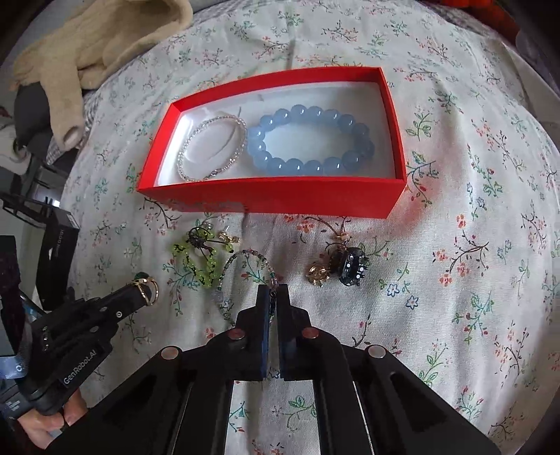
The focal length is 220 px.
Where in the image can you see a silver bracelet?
(211, 147)

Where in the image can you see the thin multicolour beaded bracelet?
(246,261)

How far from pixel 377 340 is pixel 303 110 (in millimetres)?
159

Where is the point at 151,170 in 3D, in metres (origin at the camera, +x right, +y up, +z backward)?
(-0.102, 0.055, -0.151)

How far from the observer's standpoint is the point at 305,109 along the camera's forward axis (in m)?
0.12

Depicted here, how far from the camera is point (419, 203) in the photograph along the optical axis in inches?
5.03

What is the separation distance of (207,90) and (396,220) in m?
0.18

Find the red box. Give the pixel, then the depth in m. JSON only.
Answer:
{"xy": [280, 197], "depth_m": 0.126}

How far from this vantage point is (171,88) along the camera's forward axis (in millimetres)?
272

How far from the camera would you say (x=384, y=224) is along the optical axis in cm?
13.4

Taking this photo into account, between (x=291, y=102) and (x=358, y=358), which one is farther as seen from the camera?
(x=291, y=102)

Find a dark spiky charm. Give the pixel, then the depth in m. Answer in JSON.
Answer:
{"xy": [351, 265], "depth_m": 0.124}

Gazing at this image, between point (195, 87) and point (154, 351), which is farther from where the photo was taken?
point (195, 87)

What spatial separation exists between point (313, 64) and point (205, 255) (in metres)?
0.24

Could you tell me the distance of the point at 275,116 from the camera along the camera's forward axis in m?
0.13

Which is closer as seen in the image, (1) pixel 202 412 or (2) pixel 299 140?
(1) pixel 202 412

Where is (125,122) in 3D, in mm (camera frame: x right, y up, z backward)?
(-267, 205, -277)

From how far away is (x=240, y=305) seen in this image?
0.16 metres

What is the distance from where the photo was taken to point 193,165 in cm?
15.7

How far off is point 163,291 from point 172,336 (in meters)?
0.04

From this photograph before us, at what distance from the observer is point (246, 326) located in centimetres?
8.7

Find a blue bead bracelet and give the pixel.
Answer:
[311, 139]

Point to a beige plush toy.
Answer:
(87, 46)
